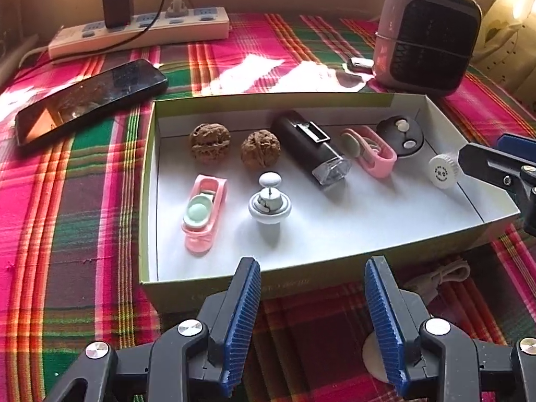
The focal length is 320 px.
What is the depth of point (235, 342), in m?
0.08
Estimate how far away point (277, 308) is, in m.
0.16
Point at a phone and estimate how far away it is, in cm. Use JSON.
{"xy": [90, 101], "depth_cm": 23.7}
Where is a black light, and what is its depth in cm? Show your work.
Position in the image: (309, 148)
Endpoints: (281, 112), (339, 181)
Apparent size = sqrt((339 - 281)^2 + (181 - 112)^2) = 90 px
True size ≈ 6.9 cm
Depth = focal length * true size / apparent size = 320 * 6.9 / 90 = 24.5 cm
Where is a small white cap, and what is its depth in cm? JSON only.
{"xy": [443, 169], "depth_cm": 23.7}
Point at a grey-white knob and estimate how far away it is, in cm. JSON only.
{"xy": [269, 202], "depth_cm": 18.6}
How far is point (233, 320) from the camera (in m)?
0.08
